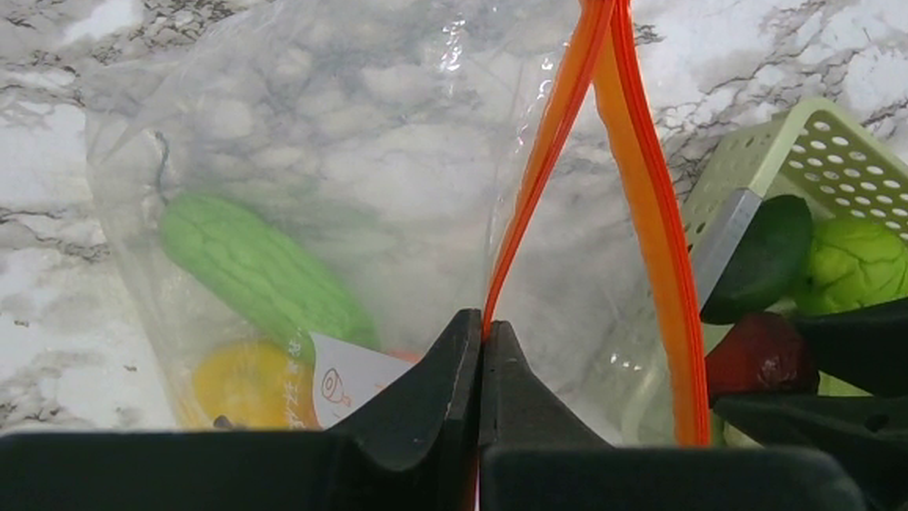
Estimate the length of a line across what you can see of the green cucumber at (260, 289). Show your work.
Real size ≈ 4.2 cm
Opposite edges: (240, 315), (297, 244)
Size in pixels = sqrt((297 - 240)^2 + (315 - 244)^2) = 91 px
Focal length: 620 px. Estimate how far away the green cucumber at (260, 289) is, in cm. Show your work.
Depth = focal length * real size / size in pixels = 620 * 4.2 / 91 = 28.6 cm
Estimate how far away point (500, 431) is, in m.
0.079
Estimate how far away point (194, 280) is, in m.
0.313
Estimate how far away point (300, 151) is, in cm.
33.2
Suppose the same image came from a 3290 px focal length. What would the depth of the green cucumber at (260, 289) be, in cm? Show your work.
Depth = focal length * real size / size in pixels = 3290 * 4.2 / 91 = 151.8 cm
